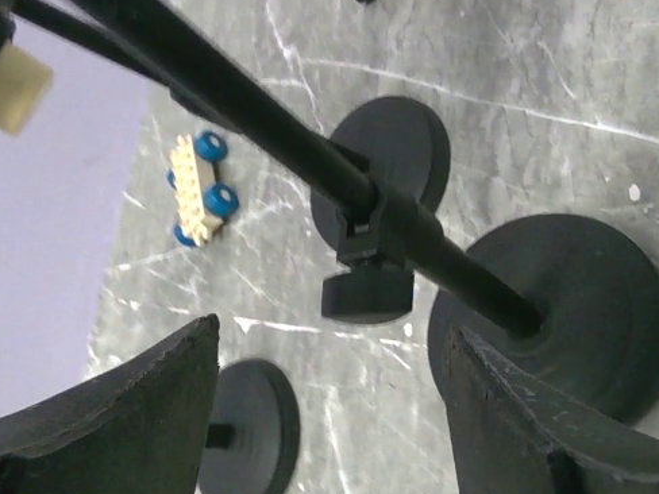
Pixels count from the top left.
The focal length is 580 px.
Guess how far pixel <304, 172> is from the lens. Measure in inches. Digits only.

5.9

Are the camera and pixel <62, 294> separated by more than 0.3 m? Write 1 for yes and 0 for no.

1

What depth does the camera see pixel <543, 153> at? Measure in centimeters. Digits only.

30.4

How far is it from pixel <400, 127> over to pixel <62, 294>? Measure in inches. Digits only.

18.1

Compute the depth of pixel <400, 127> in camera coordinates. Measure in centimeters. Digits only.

36.5

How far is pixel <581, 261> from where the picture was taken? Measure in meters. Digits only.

0.256

